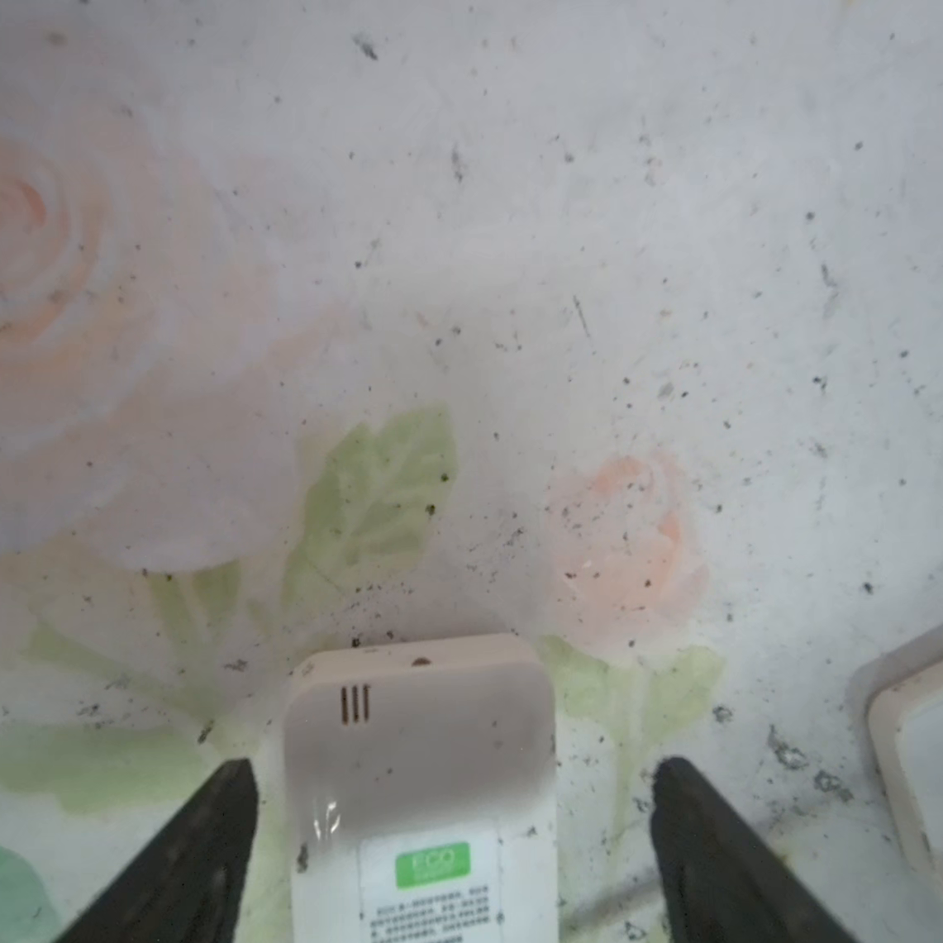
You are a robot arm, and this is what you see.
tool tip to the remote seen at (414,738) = 1.6 centimeters
